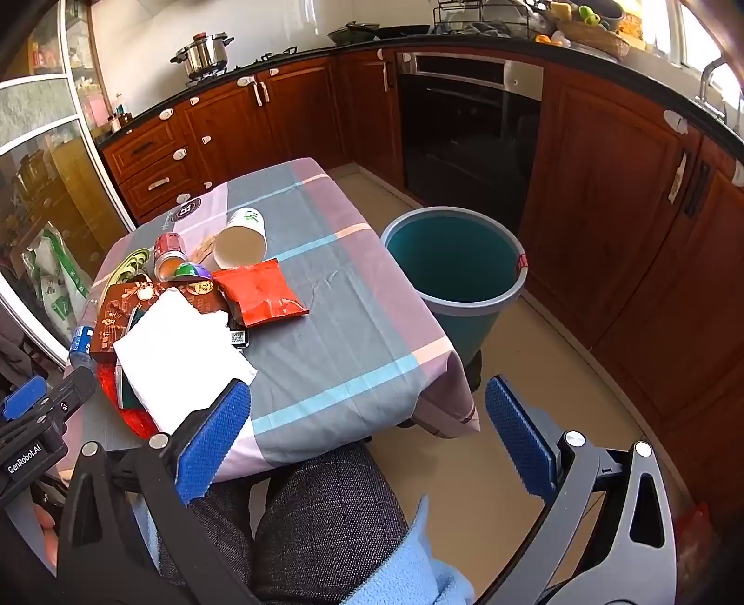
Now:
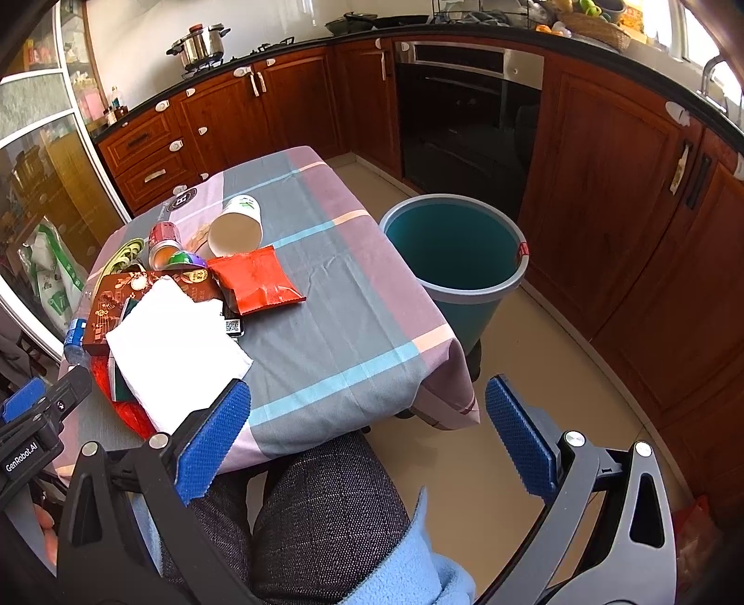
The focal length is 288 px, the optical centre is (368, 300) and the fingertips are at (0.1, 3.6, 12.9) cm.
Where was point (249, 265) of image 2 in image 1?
[253, 277]
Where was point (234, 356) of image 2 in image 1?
[237, 364]
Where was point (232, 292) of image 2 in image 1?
[237, 305]
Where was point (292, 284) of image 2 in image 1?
[296, 297]
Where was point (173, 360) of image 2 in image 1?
[180, 369]
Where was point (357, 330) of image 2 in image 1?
[360, 342]
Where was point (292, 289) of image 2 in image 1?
[295, 302]
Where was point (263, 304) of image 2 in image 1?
[268, 316]
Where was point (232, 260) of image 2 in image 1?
[237, 272]
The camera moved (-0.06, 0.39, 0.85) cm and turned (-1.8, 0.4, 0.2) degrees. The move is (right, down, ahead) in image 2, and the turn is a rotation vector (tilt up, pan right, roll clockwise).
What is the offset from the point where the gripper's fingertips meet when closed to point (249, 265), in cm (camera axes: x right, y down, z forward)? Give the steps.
Match in image 1: (253, 277)
Lens distortion: small
With the camera's turn undone = (253, 277) rotated by (1.8, -0.4, -0.2) degrees = (250, 268)
Shift in y = 268 - 265 = 3 px, too small to triangulate
Estimated depth ≈ 29.2 cm
Right of the camera ≈ -13.0 cm
Down from the camera ≈ -3.8 cm
Offset = (right, down, depth) - fingertips = (-13.0, -3.8, 29.2) - (0.1, 3.6, 12.9) = (-13.1, -7.4, 16.3) cm
Between the fingers? no
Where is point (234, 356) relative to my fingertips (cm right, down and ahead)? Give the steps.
Match in image 1: (237, 364)
Lens distortion: small
With the camera's turn undone = (237, 364) rotated by (1.8, -0.4, -0.2) degrees = (236, 355)
Shift in x = 236 - 234 = 2 px, too small to triangulate
Estimated depth ≈ 23.4 cm
Right of the camera ≈ -12.0 cm
Down from the camera ≈ 5.0 cm
Offset = (right, down, depth) - fingertips = (-12.0, 5.0, 23.4) - (0.1, 3.6, 12.9) = (-12.1, 1.4, 10.5) cm
Between the fingers? no
